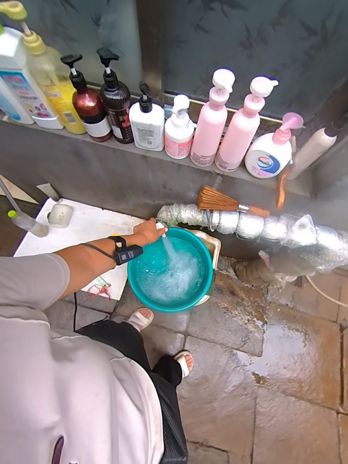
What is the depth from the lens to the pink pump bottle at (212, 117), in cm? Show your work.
Edge pixels: (227, 69), (199, 167)
Real size across the line of sight ≈ 24.9 cm
Size in the image = √((227 - 199)² + (167 - 69)²) = 102 px
Focal length ≈ 190 px
Depth = focal length · real size / size in the image = 190 · 24.9 / 102 = 46.4 cm
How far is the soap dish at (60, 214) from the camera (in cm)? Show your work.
Edge pixels: (47, 215), (72, 215)
Real size across the line of sight ≈ 13.7 cm
Size in the image = 72 - 47 = 25 px
Depth = focal length · real size / size in the image = 190 · 13.7 / 25 = 104.1 cm
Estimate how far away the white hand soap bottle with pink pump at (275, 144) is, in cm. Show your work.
Edge pixels: (301, 117), (250, 175)
Real size across the line of sight ≈ 19.4 cm
Size in the image = √((301 - 250)² + (175 - 117)²) = 77 px
Depth = focal length · real size / size in the image = 190 · 19.4 / 77 = 47.9 cm
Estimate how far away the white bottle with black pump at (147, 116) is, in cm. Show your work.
Edge pixels: (145, 83), (145, 150)
Real size across the line of sight ≈ 17.7 cm
Size in the image = 150 - 83 = 67 px
Depth = focal length · real size / size in the image = 190 · 17.7 / 67 = 50.2 cm
